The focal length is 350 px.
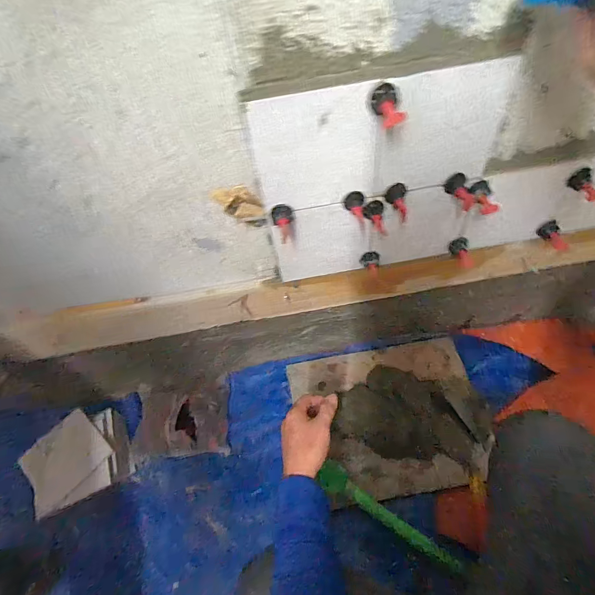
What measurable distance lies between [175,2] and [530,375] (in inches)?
37.00

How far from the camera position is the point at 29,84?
1.151 feet

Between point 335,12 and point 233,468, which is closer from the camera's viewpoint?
point 335,12

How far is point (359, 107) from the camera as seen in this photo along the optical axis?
1.237 ft

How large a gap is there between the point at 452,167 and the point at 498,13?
162 mm

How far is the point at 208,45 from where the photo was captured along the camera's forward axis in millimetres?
339

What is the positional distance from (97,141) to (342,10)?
285mm

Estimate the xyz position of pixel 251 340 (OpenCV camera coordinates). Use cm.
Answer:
(-10.7, 10.2, 84.0)

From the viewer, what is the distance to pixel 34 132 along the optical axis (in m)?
0.389

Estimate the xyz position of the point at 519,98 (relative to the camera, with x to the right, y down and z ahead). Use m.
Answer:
(0.259, -0.231, 0.407)

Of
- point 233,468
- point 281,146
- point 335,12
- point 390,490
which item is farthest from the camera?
point 233,468

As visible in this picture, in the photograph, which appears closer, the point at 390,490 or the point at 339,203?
the point at 339,203

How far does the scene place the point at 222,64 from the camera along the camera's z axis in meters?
0.353

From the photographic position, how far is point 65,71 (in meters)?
0.343

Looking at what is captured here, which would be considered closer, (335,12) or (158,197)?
(335,12)

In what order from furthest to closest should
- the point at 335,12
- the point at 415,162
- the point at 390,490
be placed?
the point at 390,490
the point at 415,162
the point at 335,12

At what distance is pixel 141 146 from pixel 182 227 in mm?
128

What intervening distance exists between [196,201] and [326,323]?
0.393m

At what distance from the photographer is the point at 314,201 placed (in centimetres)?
47.7

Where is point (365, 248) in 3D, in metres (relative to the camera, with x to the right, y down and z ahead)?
(0.110, -0.078, 0.565)

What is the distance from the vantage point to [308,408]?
55.0cm

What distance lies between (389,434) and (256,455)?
1.053 feet

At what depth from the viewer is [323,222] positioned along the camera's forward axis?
508mm
